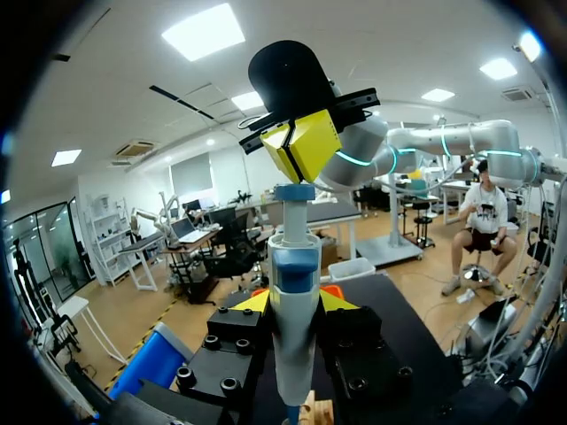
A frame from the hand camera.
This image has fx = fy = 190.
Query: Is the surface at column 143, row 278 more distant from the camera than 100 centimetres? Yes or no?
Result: yes
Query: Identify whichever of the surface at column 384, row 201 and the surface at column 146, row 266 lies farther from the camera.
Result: the surface at column 384, row 201
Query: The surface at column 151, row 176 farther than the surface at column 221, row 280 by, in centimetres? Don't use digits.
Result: two hundred three centimetres
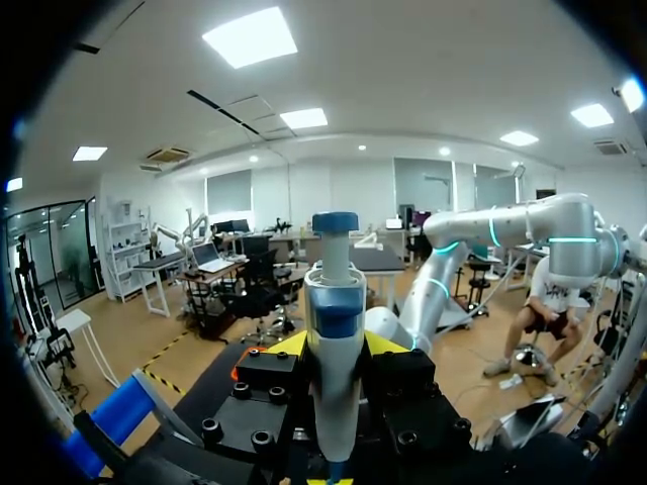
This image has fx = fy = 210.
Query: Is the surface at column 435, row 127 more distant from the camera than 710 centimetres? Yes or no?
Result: no
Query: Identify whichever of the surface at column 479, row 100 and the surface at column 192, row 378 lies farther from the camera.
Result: the surface at column 479, row 100
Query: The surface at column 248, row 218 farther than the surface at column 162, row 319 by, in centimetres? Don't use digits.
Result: three hundred twenty-four centimetres
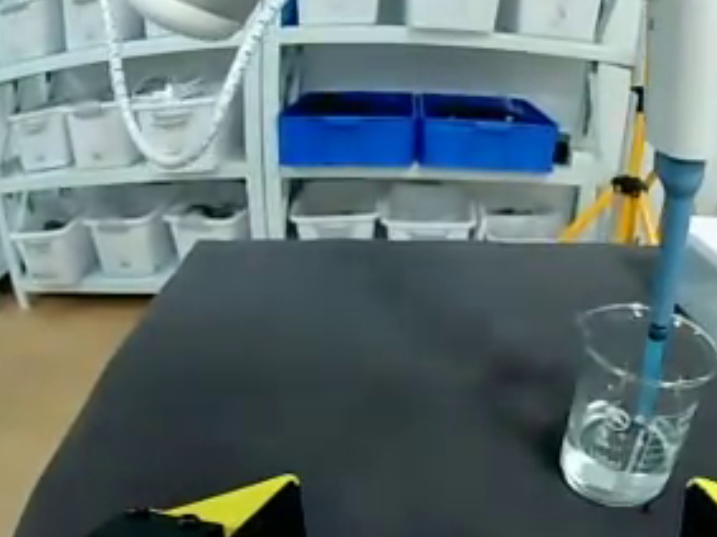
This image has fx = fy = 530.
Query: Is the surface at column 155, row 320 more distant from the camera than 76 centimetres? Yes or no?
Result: no
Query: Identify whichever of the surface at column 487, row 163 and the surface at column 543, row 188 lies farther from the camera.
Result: the surface at column 543, row 188
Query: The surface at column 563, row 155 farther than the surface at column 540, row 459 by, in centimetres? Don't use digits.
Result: one hundred forty-two centimetres
